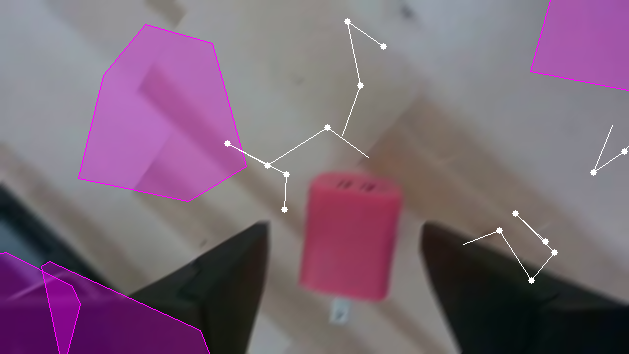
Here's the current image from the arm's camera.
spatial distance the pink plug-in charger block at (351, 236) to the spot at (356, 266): 1.1 cm
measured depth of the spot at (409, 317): 14.3 cm
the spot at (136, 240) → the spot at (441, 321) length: 15.5 cm
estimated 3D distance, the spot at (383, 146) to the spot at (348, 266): 5.2 cm
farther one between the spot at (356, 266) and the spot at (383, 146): the spot at (383, 146)
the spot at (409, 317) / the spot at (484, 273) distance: 8.1 cm
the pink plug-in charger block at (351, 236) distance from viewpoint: 10.7 cm
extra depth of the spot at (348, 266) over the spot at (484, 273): 3.6 cm
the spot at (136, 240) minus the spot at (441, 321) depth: 2.7 cm
